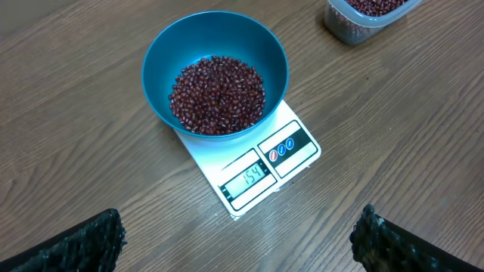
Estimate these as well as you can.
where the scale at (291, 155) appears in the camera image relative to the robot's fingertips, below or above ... above
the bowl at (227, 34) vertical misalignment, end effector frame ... 5.1 centimetres up
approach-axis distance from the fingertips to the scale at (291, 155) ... 22.0 centimetres
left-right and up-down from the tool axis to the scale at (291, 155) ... 6.6 centimetres right; 9.8 centimetres down
